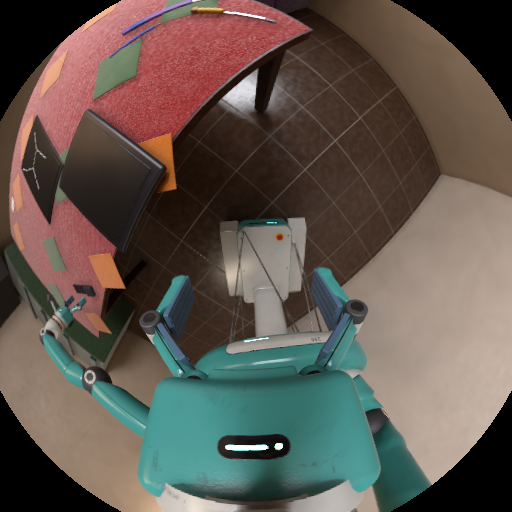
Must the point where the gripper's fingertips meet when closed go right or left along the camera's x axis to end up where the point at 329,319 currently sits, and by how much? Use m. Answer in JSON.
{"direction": "right", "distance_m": 0.050}

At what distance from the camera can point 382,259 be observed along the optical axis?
117.6 centimetres

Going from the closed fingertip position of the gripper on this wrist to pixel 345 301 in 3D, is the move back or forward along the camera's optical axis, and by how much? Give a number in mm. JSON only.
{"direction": "back", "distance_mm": 41}

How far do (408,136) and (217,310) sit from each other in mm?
2242

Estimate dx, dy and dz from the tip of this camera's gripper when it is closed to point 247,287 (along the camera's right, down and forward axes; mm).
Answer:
(-50, 174, 942)

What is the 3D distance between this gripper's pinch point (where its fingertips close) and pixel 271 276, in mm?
921

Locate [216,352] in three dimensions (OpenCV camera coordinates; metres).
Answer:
(-0.092, 0.225, 0.356)

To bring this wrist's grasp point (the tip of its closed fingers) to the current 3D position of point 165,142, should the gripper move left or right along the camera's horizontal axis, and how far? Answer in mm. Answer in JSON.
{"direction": "left", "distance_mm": 186}

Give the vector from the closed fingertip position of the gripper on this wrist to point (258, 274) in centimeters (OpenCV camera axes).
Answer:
(1.8, 8.8, 90.0)

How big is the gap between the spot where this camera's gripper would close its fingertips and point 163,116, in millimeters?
392

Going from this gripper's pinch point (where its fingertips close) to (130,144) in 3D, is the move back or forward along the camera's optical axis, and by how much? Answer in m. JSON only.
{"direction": "forward", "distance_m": 0.113}

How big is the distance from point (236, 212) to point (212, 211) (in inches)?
6.10

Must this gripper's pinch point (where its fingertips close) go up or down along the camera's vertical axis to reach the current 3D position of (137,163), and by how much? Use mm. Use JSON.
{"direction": "up", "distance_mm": 214}

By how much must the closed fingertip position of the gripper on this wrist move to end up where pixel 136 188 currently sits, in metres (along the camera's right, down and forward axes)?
(-0.252, -0.167, 0.157)

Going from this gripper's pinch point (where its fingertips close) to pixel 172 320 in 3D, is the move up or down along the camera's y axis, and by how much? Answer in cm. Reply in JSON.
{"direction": "down", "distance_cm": 1.7}

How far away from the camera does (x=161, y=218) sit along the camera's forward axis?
106.3 cm

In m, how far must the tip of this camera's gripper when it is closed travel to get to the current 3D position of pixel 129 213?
0.362

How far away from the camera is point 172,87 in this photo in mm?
217

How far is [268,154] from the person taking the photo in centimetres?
91.4

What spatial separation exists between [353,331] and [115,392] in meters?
0.507
